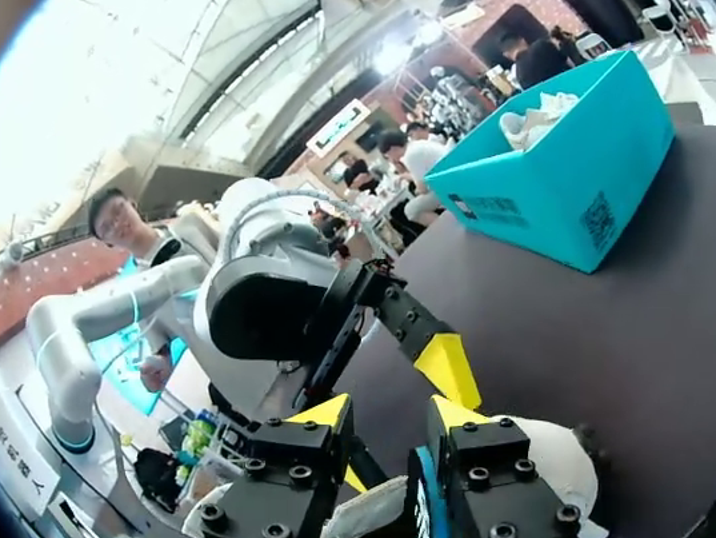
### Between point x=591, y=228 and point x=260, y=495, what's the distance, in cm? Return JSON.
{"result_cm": 29.6}

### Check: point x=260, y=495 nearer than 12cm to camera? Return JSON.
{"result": true}

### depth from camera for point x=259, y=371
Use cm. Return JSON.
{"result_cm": 84.6}

